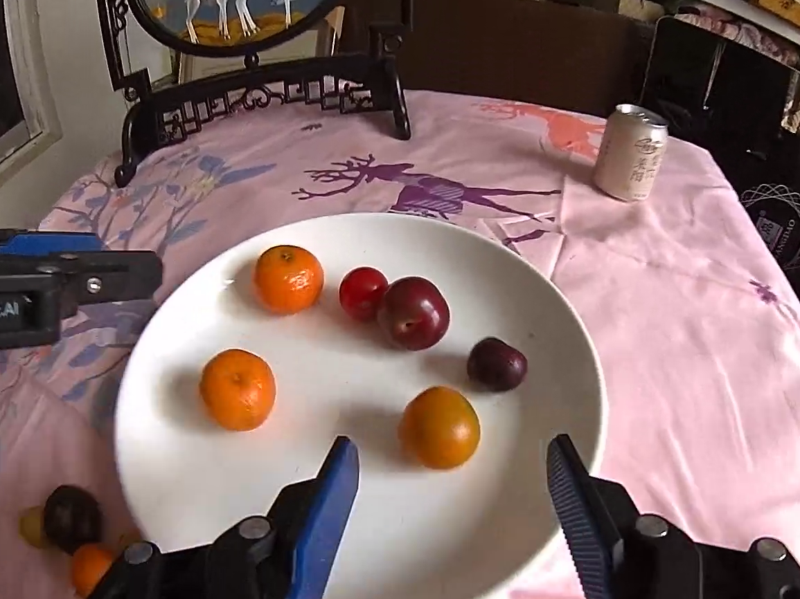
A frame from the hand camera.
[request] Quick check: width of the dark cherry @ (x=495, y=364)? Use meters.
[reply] 0.030 meters
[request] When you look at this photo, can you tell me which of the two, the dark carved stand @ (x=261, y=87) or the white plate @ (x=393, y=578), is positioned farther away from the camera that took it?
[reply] The dark carved stand
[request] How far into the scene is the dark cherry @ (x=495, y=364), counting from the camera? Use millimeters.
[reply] 212 millimeters
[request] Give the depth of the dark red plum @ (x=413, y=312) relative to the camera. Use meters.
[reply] 0.221 meters
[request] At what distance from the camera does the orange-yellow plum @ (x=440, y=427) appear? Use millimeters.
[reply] 180 millimeters
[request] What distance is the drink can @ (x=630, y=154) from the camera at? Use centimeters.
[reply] 35.7 centimeters
